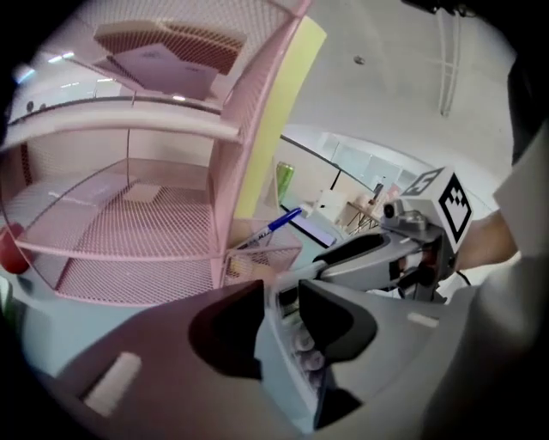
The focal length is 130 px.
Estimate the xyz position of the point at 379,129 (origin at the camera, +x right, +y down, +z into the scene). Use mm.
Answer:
(2468, -2121, 2239)

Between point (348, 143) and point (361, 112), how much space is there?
7.430 feet

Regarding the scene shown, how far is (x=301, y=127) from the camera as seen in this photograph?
4.102m

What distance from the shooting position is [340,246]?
15.5cm

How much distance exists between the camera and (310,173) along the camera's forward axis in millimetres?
807

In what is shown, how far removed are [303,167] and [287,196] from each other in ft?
0.863

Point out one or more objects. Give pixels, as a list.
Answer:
- pink mesh organizer [129,241]

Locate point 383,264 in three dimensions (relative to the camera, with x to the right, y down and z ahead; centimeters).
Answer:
(8.5, 3.7, 8.2)

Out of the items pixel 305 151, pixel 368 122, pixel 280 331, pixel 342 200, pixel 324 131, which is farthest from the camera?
pixel 324 131

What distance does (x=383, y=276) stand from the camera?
0.081 metres

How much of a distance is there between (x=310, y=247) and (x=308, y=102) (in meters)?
5.086

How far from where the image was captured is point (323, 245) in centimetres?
33.2

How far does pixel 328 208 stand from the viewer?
2.801ft

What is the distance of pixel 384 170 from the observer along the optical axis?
3733mm

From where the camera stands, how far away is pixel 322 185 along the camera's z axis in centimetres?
97.1

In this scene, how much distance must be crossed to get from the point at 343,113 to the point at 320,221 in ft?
13.316

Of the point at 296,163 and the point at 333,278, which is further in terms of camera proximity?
the point at 296,163

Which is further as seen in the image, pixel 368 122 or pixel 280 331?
pixel 368 122
